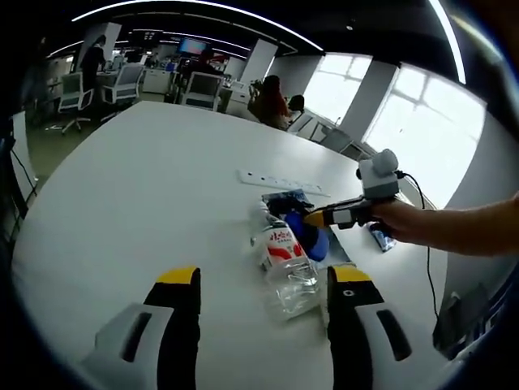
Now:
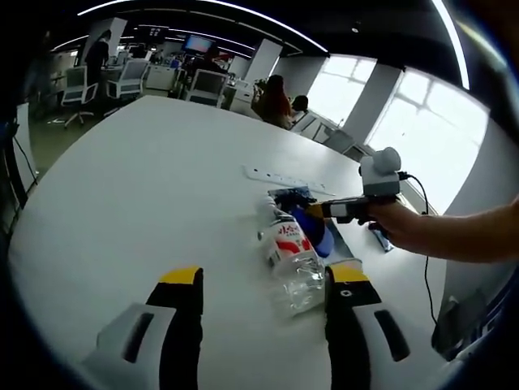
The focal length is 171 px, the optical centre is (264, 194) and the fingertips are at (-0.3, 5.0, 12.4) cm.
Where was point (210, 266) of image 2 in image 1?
[206, 268]
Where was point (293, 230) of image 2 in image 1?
[285, 236]
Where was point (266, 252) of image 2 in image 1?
[258, 257]
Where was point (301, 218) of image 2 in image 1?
[294, 223]
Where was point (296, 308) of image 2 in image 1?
[289, 312]
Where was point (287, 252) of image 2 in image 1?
[278, 258]
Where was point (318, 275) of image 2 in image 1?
[310, 281]
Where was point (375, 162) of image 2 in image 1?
[375, 165]
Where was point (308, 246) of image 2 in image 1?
[300, 252]
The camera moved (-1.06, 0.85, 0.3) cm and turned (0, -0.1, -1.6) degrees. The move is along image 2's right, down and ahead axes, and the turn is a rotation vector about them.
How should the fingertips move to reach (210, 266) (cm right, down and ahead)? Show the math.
Same point in image 1: (206, 268)
Lens distortion: too large to triangulate
Depth by eye ≈ 18.3 cm
Right of the camera ≈ -6.4 cm
Down from the camera ≈ 8.6 cm
Offset = (right, down, depth) - fingertips = (-6.4, 8.6, 18.3) - (-0.3, 5.0, 12.4) = (-6.1, 3.6, 5.9) cm
Is that point where the fingertips would close? no
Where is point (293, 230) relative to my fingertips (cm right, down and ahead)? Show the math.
Same point in image 1: (285, 236)
Lens distortion: small
Corrected for the turn = (285, 236) rotated by (0, 0.1, 1.6) degrees = (284, 237)
Parallax in x = 284 - 293 = -9 px, too small to triangulate
Depth by eye ≈ 21.1 cm
Right of the camera ≈ 3.8 cm
Down from the camera ≈ 4.6 cm
Offset = (right, down, depth) - fingertips = (3.8, 4.6, 21.1) - (-0.3, 5.0, 12.4) = (4.1, -0.4, 8.7) cm
Is that point where the fingertips would close? no
